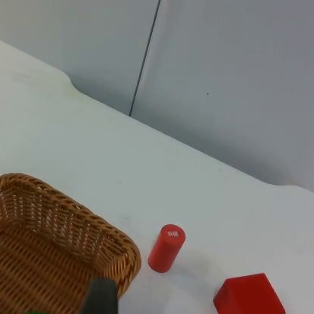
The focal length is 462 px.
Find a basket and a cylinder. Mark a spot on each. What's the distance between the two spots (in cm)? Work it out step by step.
Basket: pixel (36, 189), depth ≈ 54.0 cm
Cylinder: pixel (166, 248), depth ≈ 53.0 cm
Offset across the image ≈ 16.4 cm
Depth offset = 54.0 - 53.0 = 1.0 cm
Distance = √(offset across the image² + depth offset²) = √(16.4² + 1.0²) = 16.4 cm
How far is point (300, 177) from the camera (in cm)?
72.3
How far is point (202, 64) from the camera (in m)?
0.696
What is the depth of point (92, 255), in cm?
53.7
